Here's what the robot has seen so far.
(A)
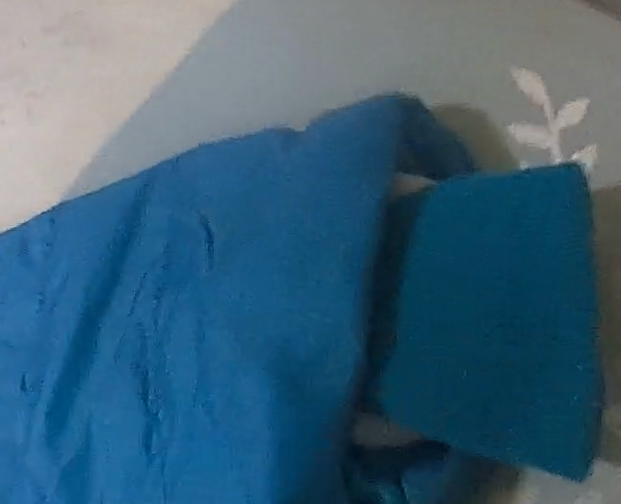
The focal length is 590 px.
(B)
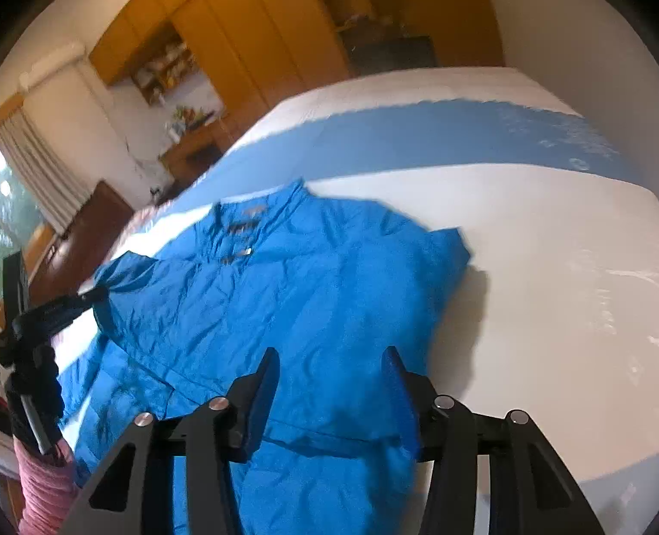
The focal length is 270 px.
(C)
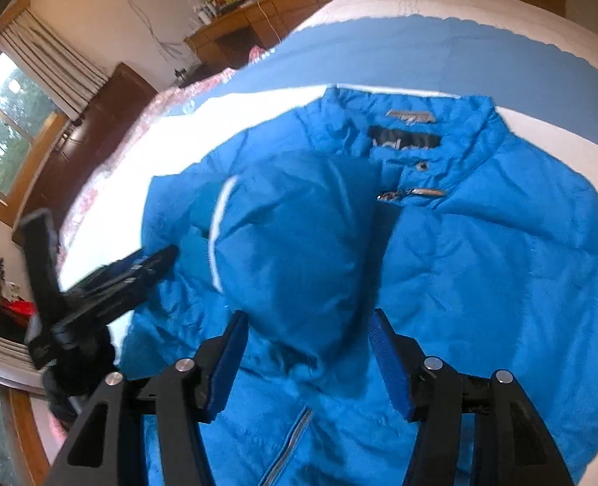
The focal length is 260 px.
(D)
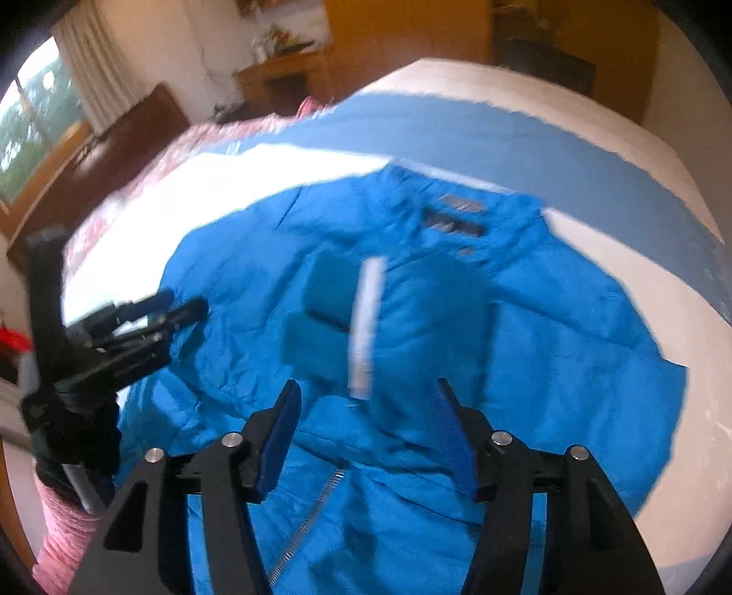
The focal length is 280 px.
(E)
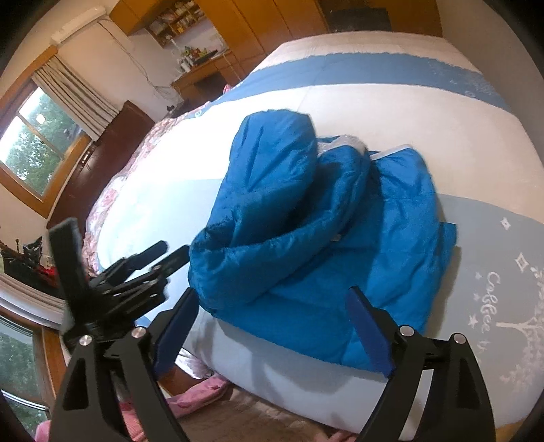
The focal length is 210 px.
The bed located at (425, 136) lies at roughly 0.273 metres from the camera.
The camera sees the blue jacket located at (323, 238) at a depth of 0.159 metres.
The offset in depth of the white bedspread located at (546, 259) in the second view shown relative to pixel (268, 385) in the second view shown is 0.084 metres.
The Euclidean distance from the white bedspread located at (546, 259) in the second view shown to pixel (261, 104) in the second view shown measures 2.275 metres.
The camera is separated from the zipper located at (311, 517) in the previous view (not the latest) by 0.147 metres.
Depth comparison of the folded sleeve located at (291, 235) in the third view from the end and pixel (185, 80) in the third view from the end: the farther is pixel (185, 80) in the third view from the end.
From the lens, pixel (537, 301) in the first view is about 0.093 metres away.
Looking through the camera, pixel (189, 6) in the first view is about 0.220 metres away.
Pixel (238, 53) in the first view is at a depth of 0.191 metres.
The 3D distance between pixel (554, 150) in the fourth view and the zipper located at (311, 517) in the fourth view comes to 0.553 metres.
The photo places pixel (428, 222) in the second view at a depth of 0.250 metres.
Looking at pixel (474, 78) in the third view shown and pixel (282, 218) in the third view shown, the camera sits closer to pixel (282, 218) in the third view shown.
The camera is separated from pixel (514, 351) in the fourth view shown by 0.182 metres.
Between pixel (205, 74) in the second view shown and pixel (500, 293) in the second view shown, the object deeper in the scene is pixel (205, 74) in the second view shown.
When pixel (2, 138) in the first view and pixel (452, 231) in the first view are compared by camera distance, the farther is pixel (2, 138) in the first view.
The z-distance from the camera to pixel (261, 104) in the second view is 1.840 metres.
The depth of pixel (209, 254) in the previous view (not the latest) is 0.240 metres.
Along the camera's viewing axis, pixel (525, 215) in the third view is 0.130 metres out.
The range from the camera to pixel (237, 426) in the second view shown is 0.065 metres.
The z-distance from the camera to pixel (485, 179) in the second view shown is 0.263 metres.
